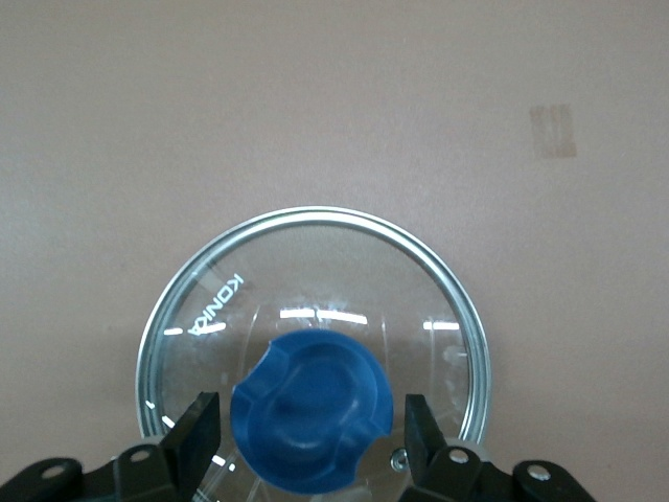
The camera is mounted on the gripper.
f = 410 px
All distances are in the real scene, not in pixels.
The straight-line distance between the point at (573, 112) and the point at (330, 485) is 22 cm.
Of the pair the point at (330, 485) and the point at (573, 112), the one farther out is the point at (573, 112).
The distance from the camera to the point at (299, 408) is 15 cm.
